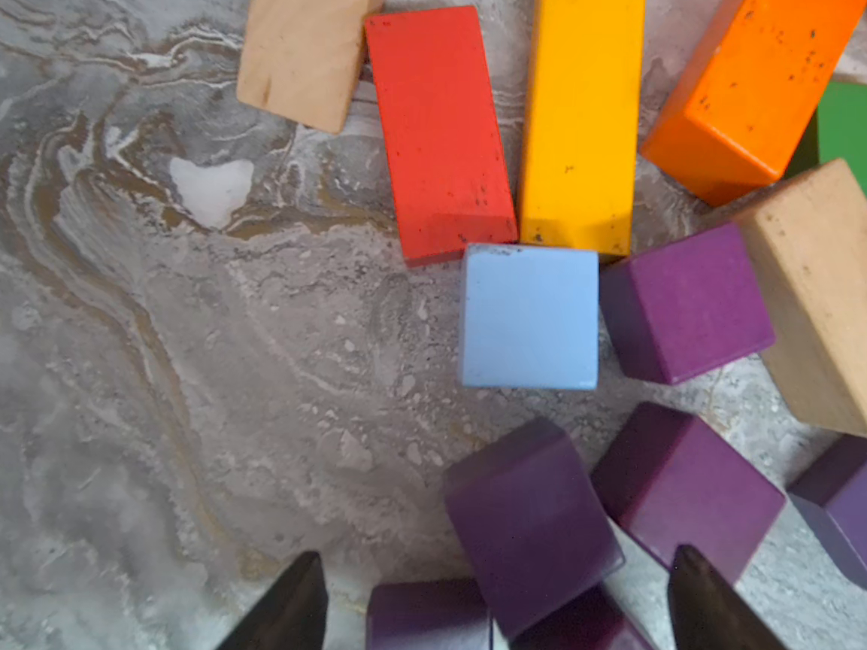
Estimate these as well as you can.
(1) If a plate must go to the left of both the purple brick seen at column 683, row 306 and the light-blue cube seen at column 532, row 290 in the image, which one must it go beside, the light-blue cube seen at column 532, row 290 or the purple brick seen at column 683, row 306?
Solution: The light-blue cube
(2) Along the image's horizontal, which way should someone push the light-blue cube seen at column 532, row 290 to move it toward the purple brick seen at column 683, row 306, right or left?
Solution: Right
(3) Were the photo printed and hung upside down on a wall, which of the purple brick seen at column 683, row 306 or the yellow block seen at column 577, row 174 would be seen nearer the ceiling?
Solution: The purple brick
